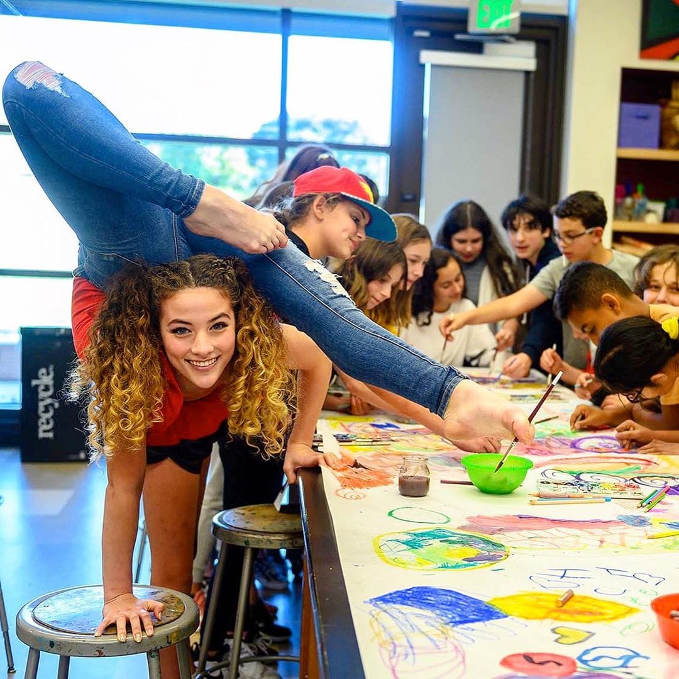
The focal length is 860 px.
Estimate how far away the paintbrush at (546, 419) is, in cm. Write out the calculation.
Edges: (533, 423), (558, 416)
Real size across the line of sight ≈ 8.2 cm
Size in the image = √((558 - 533)² + (423 - 416)²) = 26 px
Depth = focal length · real size / size in the image = 860 · 8.2 / 26 = 271.2 cm
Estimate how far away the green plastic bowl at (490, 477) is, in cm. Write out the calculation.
Edges: (461, 463), (533, 463)
Real size across the line of sight ≈ 15.1 cm
Size in the image = 533 - 461 = 72 px
Depth = focal length · real size / size in the image = 860 · 15.1 / 72 = 180.4 cm
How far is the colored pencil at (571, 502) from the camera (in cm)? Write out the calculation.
Edges: (529, 502), (605, 502)
Real size across the line of sight ≈ 15.7 cm
Size in the image = 605 - 529 = 76 px
Depth = focal length · real size / size in the image = 860 · 15.7 / 76 = 177.7 cm
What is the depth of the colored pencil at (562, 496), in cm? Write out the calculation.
Edges: (532, 495), (593, 495)
Real size across the line of sight ≈ 12.7 cm
Size in the image = 593 - 532 = 61 px
Depth = focal length · real size / size in the image = 860 · 12.7 / 61 = 179.0 cm
